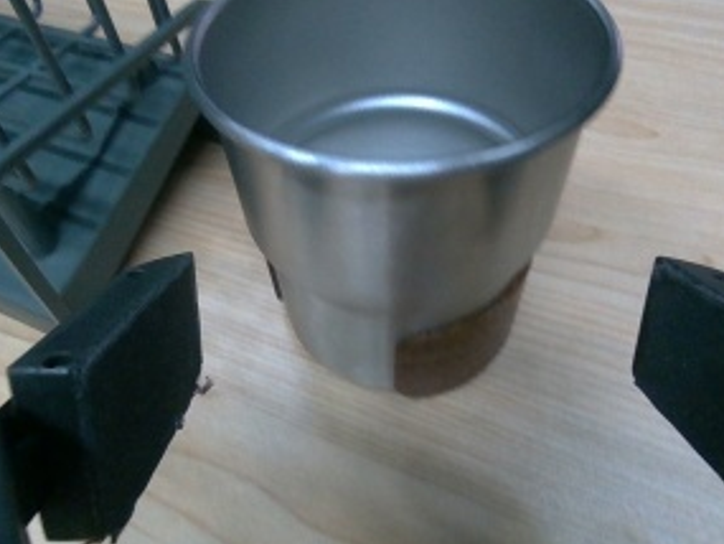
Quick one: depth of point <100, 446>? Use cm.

The depth is 6.4 centimeters.

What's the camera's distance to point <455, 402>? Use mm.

Close to 144 millimeters.

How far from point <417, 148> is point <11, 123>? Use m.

I get 0.120 meters.

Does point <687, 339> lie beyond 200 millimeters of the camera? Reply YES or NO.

NO.

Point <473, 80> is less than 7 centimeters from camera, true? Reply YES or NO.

NO.

